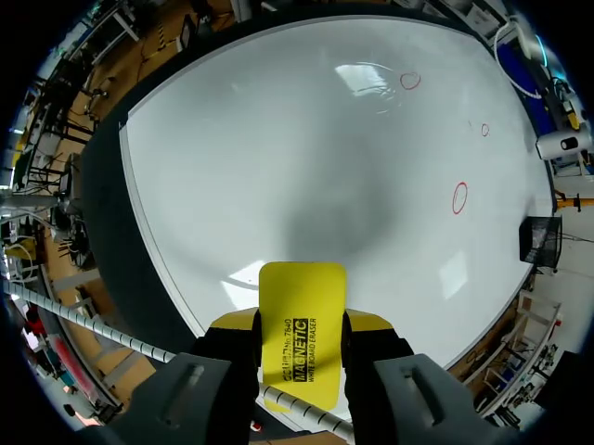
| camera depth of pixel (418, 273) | 18.0 centimetres |
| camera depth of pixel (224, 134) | 16.9 centimetres |
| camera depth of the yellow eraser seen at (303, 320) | 8.9 centimetres |
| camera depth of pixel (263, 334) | 8.8 centimetres |
